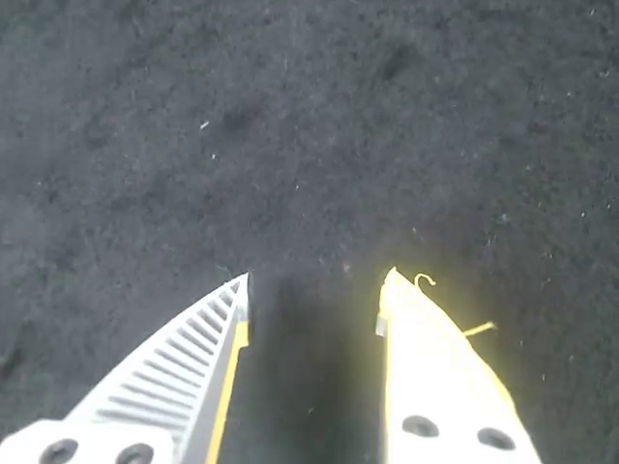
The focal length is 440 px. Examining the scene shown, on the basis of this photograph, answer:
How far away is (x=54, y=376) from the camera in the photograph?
131mm

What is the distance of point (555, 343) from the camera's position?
6.11 inches

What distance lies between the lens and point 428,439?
0.072 meters

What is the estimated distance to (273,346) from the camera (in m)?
0.143

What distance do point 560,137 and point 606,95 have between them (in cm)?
2.5

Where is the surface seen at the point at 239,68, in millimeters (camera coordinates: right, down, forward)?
(-19, -50, 141)

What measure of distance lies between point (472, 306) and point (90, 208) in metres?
0.129

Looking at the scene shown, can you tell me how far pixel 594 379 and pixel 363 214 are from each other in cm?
10.3

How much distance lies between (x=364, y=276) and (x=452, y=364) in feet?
0.193

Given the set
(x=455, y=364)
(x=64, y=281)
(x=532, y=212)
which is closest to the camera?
(x=455, y=364)

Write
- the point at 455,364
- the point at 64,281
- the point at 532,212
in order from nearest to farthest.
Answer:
the point at 455,364 < the point at 64,281 < the point at 532,212

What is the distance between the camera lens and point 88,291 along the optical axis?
0.439 feet

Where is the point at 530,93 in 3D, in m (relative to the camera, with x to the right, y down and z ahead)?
(0.081, -0.046, 0.155)

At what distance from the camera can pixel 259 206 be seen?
142 millimetres

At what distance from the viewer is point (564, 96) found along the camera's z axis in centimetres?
15.6

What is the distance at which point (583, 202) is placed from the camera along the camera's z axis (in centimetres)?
15.7

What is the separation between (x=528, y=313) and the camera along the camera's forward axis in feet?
0.506

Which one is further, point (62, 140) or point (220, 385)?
point (62, 140)

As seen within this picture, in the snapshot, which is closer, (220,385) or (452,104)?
(220,385)

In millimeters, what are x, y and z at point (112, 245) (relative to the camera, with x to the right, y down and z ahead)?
(-57, 6, 135)

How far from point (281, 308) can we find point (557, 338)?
0.098 meters

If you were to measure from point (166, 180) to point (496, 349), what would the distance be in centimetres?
12.4
